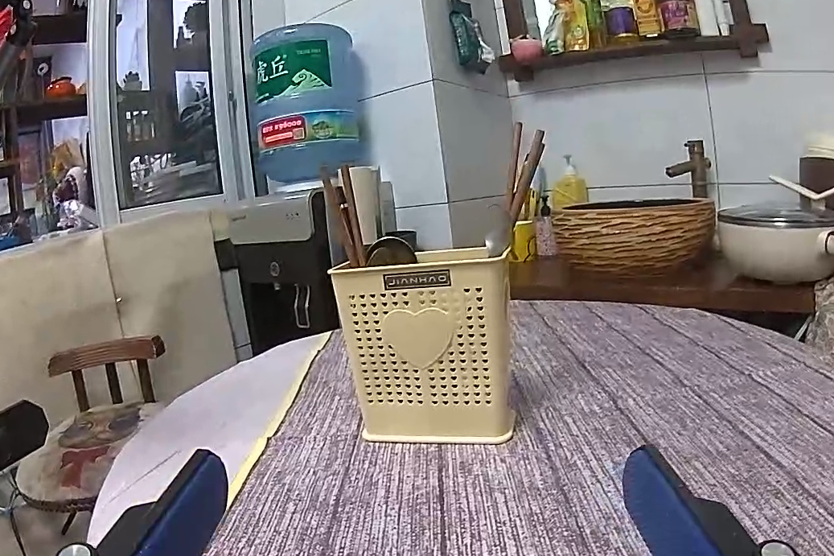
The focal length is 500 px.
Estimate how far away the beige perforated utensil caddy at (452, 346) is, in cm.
41.1
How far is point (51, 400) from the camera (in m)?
0.829
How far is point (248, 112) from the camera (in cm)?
124.0
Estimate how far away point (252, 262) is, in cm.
115.7
